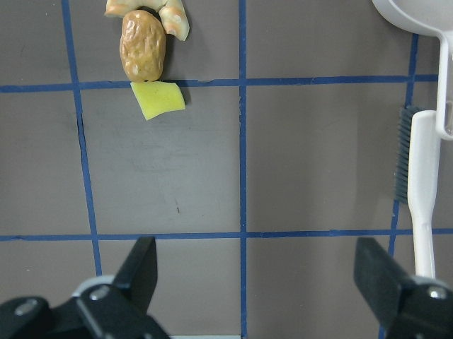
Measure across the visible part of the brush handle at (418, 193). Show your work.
Real size ≈ 3.6 cm
Edge pixels: (408, 193), (435, 194)
Size in the image = √((435 - 408)² + (194 - 193)²) = 27 px
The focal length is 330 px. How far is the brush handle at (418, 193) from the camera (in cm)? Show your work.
Distance from the camera = focal length · real size / size in the image = 330 · 3.6 / 27 = 44.0 cm
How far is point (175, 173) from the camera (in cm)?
50.2
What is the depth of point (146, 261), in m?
0.126
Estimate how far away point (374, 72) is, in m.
0.465
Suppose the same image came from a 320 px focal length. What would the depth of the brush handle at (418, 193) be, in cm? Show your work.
Distance from the camera = focal length · real size / size in the image = 320 · 3.6 / 27 = 42.7 cm
